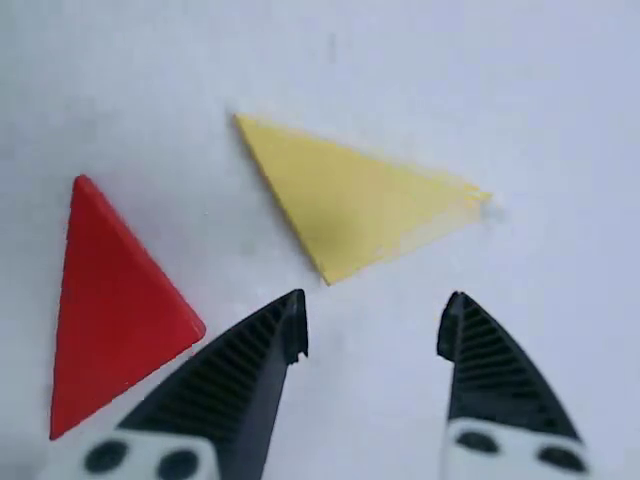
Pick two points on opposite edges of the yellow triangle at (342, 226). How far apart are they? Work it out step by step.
True size ≈ 5.0 cm
Endpoints: (326, 283), (363, 153)
Size in pixels = √((363 − 326)² + (283 − 153)²) = 135 px
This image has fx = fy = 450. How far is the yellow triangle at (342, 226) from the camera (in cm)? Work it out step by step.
Depth = focal length × true size / size in pixels = 450 × 5.0 / 135 = 16.7 cm
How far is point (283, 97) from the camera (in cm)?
15.3
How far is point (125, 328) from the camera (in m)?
0.161
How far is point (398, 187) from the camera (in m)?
0.164
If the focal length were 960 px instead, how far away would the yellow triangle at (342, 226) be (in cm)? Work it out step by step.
Depth = focal length × true size / size in pixels = 960 × 5.0 / 135 = 35.6 cm
